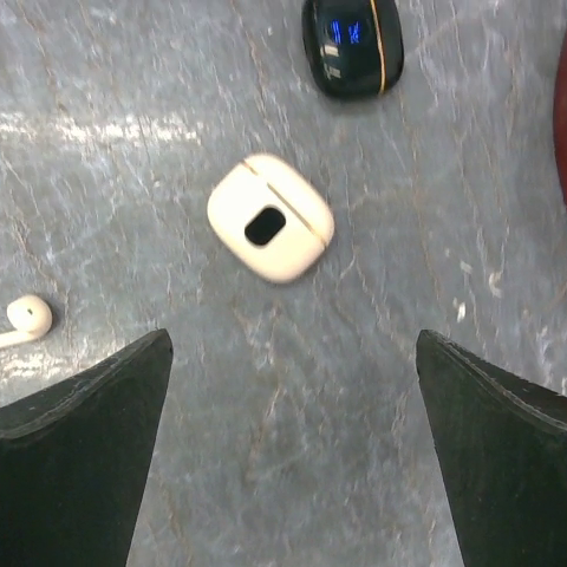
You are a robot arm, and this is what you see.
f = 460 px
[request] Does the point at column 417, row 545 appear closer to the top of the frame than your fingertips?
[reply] No.
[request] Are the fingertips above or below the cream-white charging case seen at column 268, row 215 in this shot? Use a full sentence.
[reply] In the shot, the fingertips are below the cream-white charging case seen at column 268, row 215.
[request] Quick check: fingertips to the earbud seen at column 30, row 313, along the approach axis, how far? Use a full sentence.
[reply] The forward distance from the fingertips along the tool axis to the earbud seen at column 30, row 313 is 3 cm.
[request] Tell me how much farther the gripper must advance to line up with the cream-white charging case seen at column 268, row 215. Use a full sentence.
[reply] Ignoring sideways offset, the cream-white charging case seen at column 268, row 215 is ahead of the fingertips along the approach axis by 7 cm.
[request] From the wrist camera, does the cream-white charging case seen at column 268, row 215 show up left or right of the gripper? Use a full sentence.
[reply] The lateral correction needed for the cream-white charging case seen at column 268, row 215 is to the left.
